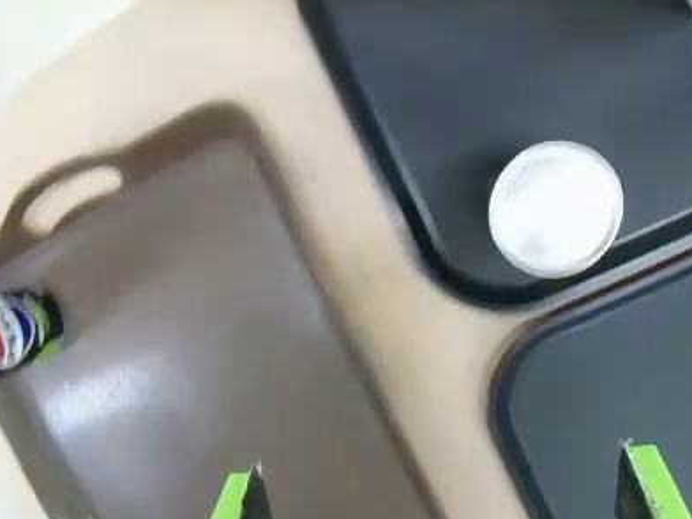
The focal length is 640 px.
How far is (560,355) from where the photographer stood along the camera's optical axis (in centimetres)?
36.0

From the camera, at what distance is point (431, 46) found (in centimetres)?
34.9

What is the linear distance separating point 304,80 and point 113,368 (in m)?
0.23

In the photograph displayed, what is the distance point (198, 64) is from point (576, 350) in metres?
0.29

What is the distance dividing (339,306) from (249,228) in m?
0.07

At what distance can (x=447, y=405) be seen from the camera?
0.38 meters

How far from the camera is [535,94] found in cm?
34.2

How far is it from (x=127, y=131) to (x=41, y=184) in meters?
0.07

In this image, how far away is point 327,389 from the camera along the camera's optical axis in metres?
0.39

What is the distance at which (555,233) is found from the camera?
24.2 cm

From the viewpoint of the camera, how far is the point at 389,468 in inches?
15.26

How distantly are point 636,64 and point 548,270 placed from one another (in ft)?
0.55

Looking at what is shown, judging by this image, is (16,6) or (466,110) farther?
(16,6)

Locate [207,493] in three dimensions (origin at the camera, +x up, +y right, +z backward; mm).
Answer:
(-158, -99, -414)

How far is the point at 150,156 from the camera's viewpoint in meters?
0.38

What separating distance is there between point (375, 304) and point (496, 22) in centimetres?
18.0

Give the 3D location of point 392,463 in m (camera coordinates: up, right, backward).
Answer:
(-0.128, 0.027, -0.387)

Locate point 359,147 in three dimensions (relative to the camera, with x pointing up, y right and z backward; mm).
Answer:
(65, 7, -365)

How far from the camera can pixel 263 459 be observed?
1.319 feet
